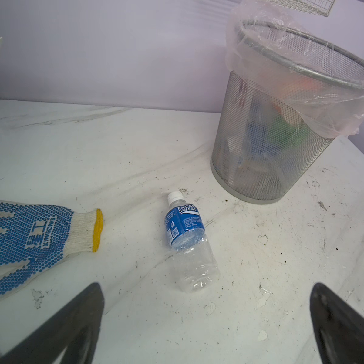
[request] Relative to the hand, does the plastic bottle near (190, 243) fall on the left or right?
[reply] left
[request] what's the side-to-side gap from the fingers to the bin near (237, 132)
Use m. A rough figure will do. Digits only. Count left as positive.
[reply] -0.06
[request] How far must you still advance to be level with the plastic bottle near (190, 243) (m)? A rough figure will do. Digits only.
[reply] 0.19
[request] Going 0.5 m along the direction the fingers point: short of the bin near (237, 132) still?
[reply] No
